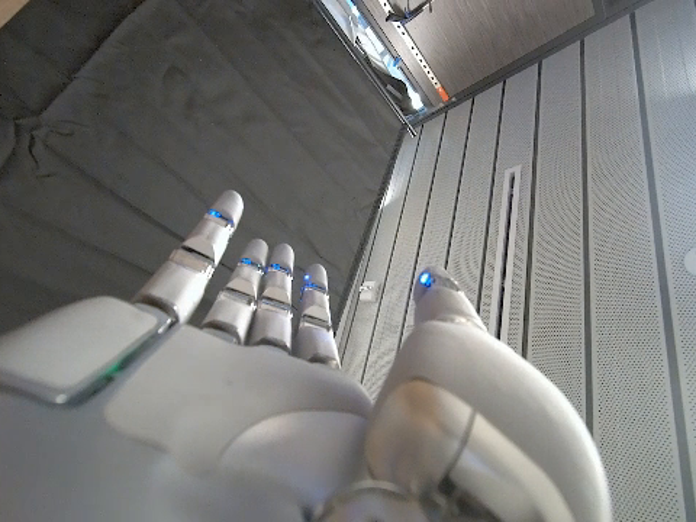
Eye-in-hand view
Depth reading at point (486, 282)?
=> Point (486, 282) sits about 1.637 m away.
What's the distance from my viewpoint to point (97, 67)?
=> It's 0.568 m away.
How much is the distance from point (344, 235) to point (119, 190)?
=> 0.609 m
Give the depth of point (119, 190) relative to the camera.
=> 0.587 m from the camera.
Depth of point (344, 235) from the viewer?
=> Around 1.027 m.
